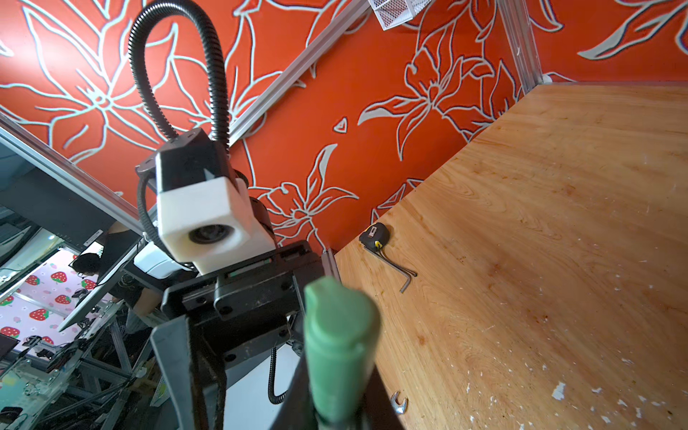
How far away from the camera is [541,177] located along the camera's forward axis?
0.467 metres

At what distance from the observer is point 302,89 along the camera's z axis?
58.1 centimetres

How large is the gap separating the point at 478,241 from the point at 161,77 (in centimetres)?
73.1

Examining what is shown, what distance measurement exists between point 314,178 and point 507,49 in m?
0.611

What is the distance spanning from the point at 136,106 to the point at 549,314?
83.6 cm

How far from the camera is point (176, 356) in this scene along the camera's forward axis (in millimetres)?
130

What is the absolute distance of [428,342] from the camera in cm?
40.6

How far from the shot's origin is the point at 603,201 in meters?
0.373

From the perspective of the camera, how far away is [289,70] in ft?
1.782

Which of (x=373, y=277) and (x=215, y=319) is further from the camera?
(x=373, y=277)

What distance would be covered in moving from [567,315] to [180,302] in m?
0.443

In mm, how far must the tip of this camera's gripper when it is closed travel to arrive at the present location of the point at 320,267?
75

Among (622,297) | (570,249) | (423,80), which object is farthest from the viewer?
(423,80)

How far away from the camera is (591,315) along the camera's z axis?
302mm

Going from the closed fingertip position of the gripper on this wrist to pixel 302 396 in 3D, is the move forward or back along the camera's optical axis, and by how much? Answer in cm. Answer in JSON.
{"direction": "back", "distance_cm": 3.0}

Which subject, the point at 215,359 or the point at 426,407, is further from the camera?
the point at 426,407

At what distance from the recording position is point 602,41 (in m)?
0.492

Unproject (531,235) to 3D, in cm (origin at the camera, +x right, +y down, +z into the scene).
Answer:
(33.2, 4.4, 40.9)

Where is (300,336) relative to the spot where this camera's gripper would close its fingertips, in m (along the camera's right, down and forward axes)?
(-0.030, 0.056, 0.119)

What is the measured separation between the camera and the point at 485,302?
388mm

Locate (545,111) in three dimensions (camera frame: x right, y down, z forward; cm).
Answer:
(49.4, -21.3, 56.5)

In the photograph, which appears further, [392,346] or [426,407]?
[392,346]

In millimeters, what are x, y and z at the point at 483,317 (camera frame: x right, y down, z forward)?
(231, 161, 376)

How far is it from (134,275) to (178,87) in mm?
380

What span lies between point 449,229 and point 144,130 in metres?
0.719

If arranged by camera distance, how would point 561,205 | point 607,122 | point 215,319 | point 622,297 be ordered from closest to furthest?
point 215,319 → point 622,297 → point 561,205 → point 607,122

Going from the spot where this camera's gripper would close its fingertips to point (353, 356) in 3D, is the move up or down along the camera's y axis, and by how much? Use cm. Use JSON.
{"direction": "up", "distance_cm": 2.3}
